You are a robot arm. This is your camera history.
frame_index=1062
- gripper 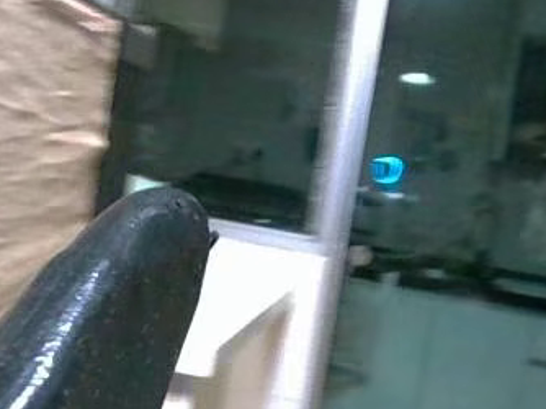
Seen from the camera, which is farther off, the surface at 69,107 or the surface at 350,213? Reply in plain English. Between the surface at 350,213 and the surface at 69,107, the one that lies farther from the camera is the surface at 350,213.
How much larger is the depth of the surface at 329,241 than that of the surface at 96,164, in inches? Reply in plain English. Relative to the camera, the surface at 329,241 is deeper than the surface at 96,164 by 24 in.
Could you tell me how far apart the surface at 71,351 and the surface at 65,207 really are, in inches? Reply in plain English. The surface at 71,351 and the surface at 65,207 sit about 18 in from each other.
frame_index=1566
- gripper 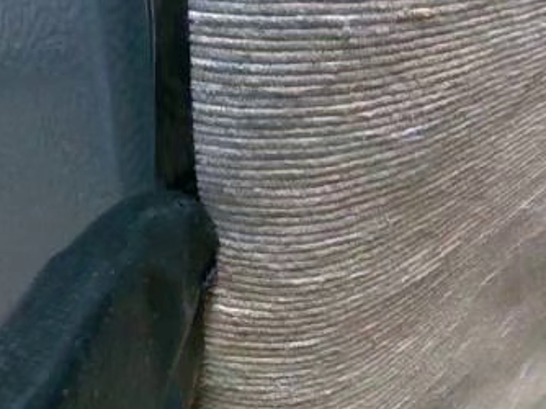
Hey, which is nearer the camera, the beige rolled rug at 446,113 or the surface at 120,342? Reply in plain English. Between the beige rolled rug at 446,113 and the surface at 120,342, the lens is nearest to the surface at 120,342.
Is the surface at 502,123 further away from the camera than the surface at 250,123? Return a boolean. True
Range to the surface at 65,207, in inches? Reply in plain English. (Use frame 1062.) The surface at 65,207 has a depth from the camera of 20 in.
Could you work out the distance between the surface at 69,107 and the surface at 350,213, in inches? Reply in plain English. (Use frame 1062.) The straight-line distance between the surface at 69,107 and the surface at 350,213 is 29 in.
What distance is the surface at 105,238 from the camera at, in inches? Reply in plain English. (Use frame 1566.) The distance from the camera to the surface at 105,238 comes out to 3 in.
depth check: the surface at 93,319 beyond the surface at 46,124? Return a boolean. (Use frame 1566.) False
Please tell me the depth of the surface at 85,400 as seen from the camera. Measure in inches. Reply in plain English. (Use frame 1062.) The depth of the surface at 85,400 is 3 in.
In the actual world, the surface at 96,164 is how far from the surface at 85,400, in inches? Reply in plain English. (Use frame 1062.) Between the surface at 96,164 and the surface at 85,400, the distance is 19 in.
